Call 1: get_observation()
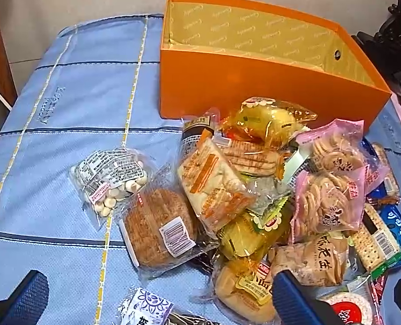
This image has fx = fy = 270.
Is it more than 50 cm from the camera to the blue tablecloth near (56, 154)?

No

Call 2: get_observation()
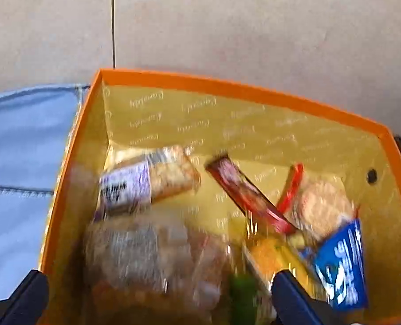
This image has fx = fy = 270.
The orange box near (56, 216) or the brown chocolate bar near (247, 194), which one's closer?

The orange box

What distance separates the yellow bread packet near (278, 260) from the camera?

20.6 cm

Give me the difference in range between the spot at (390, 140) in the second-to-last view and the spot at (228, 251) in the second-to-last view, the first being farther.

20.1 cm

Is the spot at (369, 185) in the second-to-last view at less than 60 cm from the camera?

Yes

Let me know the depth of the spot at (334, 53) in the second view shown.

28.2 cm

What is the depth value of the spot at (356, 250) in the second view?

24.0 cm

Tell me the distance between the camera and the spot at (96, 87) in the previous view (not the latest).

41.0 cm

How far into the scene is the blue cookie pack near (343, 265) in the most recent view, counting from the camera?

23.2 cm

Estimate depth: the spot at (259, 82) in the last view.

32.6 cm

